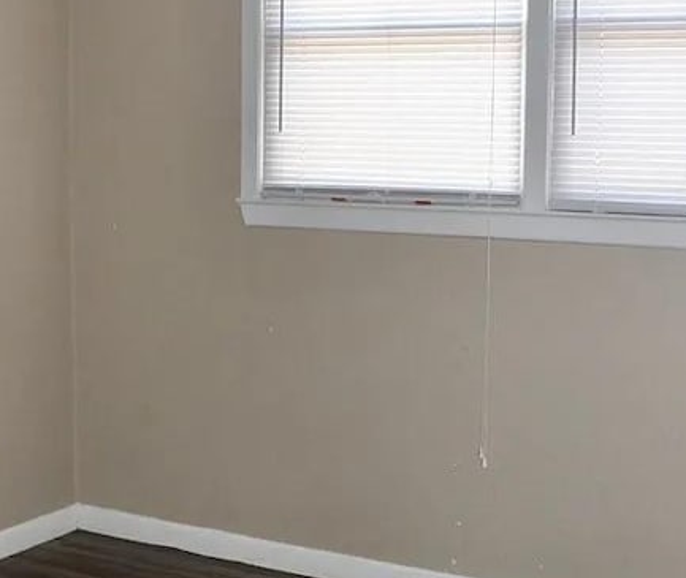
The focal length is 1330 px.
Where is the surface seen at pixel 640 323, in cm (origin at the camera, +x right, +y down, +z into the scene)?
(79, 9, 359)

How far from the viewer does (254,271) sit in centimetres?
412

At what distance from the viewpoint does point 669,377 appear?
357 centimetres

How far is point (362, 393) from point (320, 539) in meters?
0.48

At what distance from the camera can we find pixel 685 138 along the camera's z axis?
137 inches

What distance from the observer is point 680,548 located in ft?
11.8

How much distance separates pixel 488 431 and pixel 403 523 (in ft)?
1.33

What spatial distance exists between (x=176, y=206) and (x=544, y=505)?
1.48 meters

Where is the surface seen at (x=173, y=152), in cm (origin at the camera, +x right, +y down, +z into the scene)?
(-54, -43, 422)

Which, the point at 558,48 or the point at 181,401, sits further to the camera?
the point at 181,401

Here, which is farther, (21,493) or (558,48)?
(21,493)

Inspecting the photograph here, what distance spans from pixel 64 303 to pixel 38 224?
11.5 inches

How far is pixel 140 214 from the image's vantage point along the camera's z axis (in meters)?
4.30

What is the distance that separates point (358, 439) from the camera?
4.00m

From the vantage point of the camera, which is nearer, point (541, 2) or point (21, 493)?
point (541, 2)

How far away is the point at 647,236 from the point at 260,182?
119 cm

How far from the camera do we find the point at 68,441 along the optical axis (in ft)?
14.7

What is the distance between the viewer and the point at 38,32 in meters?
4.25

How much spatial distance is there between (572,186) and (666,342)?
49cm

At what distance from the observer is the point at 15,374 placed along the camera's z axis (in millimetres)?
4237

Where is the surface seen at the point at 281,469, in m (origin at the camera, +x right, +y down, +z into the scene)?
(-0.19, 0.56, 4.14)
